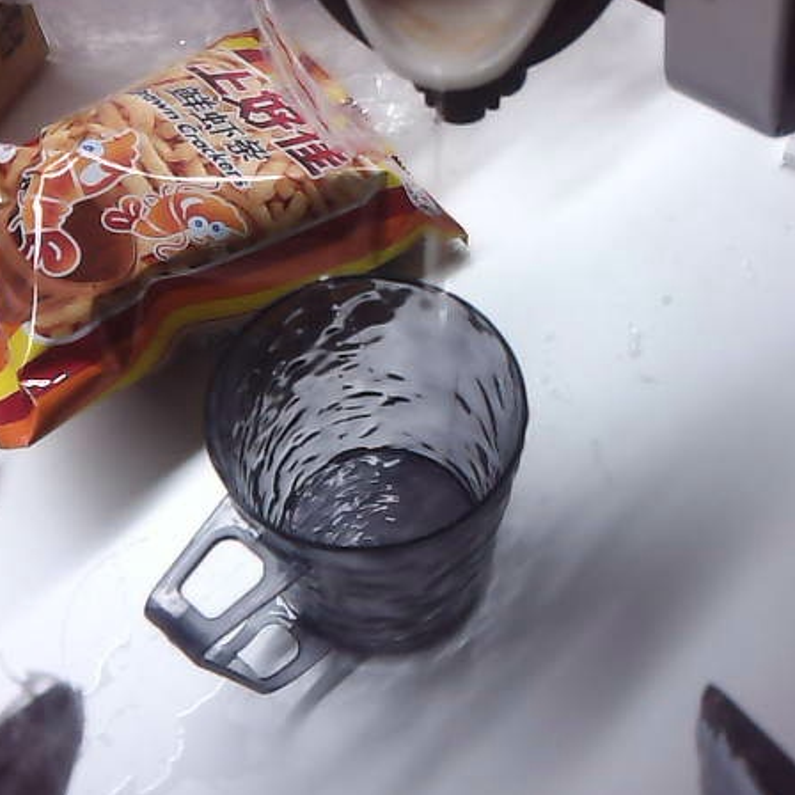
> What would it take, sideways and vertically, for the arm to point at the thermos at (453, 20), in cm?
In the wrist camera view, aligning the jaws with the thermos at (453, 20) takes a move of 0.8 centimetres to the right and 6.9 centimetres up.
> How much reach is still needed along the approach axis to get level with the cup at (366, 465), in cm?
In the gripper's forward direction, the gap from the tips to the cup at (366, 465) measures 15.9 centimetres.
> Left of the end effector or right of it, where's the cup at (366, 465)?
With the gripper as reference, the cup at (366, 465) sits to the left.
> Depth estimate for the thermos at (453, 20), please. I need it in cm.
The thermos at (453, 20) has a depth from the camera of 13.0 centimetres.
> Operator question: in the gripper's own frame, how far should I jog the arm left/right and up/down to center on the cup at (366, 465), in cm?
In the gripper's own frame, pointing the fingers straight at the cup at (366, 465) calls for a shift of 2.3 centimetres to the left and 7.2 centimetres down.
